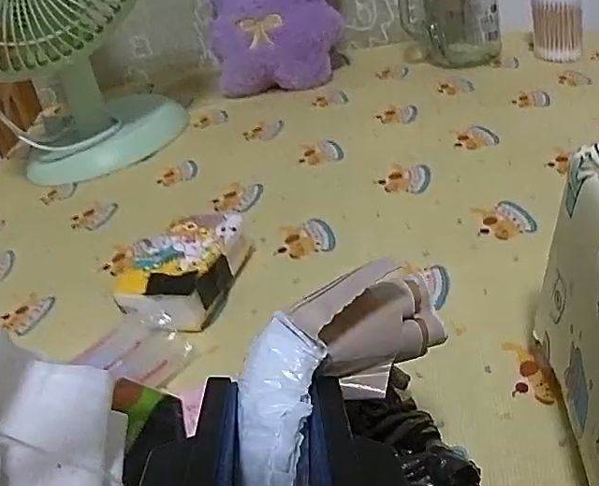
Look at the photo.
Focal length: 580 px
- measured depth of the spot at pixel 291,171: 41.8 centimetres
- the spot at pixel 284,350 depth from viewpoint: 11.3 centimetres
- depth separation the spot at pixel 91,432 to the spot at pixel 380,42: 48.9 centimetres
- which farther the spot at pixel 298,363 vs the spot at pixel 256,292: the spot at pixel 256,292
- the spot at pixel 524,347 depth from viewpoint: 23.9 centimetres
